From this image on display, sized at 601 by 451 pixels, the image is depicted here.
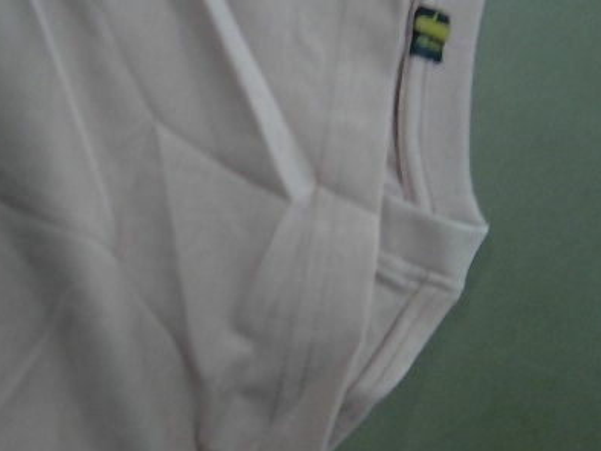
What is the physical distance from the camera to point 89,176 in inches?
7.50

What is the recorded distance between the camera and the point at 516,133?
24.0 cm

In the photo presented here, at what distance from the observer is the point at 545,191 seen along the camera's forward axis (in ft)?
0.785

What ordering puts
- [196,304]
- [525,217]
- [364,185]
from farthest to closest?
[525,217] → [364,185] → [196,304]

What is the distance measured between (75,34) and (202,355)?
3.83 inches

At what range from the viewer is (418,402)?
213 mm

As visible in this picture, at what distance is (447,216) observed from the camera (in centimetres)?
22.4

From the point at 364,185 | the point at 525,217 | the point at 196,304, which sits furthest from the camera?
the point at 525,217

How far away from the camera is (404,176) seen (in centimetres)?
22.1

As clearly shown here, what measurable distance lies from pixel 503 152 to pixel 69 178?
138 millimetres

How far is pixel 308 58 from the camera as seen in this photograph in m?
0.216

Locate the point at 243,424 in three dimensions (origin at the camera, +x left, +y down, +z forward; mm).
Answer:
(15, 54, 192)

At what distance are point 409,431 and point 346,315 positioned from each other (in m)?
0.040

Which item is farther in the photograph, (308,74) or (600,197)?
(600,197)

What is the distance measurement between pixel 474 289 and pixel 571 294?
3.4 cm

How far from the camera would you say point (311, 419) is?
0.652 feet

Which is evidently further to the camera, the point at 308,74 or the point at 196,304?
the point at 308,74

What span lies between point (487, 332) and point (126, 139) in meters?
0.124

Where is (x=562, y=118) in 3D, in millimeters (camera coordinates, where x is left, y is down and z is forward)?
(-88, -36, 246)

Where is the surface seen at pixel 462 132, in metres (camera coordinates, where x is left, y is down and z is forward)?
(-0.052, -0.030, 0.232)

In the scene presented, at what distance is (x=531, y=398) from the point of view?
0.225m

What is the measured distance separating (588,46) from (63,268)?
0.630 feet
